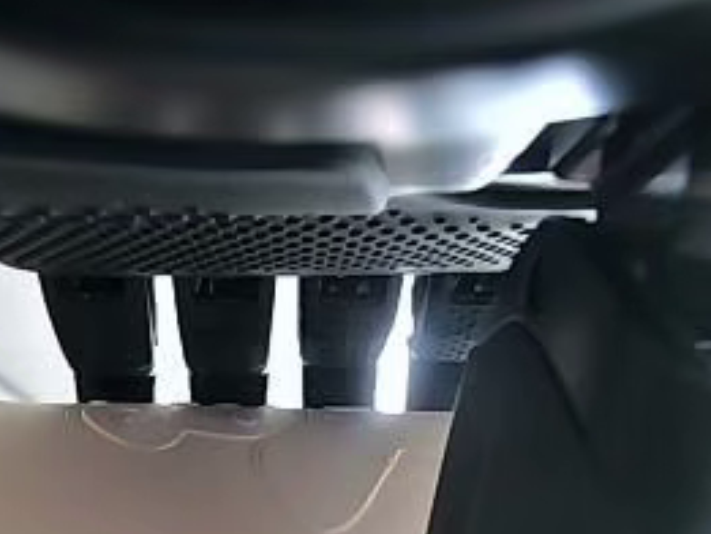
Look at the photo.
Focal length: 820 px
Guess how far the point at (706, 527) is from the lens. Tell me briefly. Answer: Roughly 63 mm from the viewpoint.
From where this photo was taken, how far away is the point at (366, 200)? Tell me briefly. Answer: 66 mm, roughly.
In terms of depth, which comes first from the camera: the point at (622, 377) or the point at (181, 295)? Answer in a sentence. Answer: The point at (622, 377) is in front.
